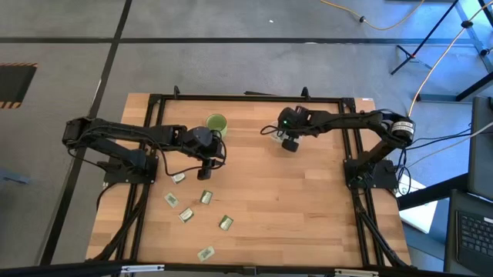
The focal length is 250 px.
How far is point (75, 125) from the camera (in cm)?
69.7
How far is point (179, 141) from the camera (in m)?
0.744
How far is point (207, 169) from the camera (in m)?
0.820
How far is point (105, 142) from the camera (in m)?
0.791
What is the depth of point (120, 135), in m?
0.692
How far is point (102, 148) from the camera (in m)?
0.774
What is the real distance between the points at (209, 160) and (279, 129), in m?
0.301
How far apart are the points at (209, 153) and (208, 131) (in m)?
0.082
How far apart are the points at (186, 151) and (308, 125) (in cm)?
41.8
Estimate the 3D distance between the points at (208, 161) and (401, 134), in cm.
59.4
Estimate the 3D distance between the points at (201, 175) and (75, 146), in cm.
37.3
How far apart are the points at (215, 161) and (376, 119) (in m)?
0.520
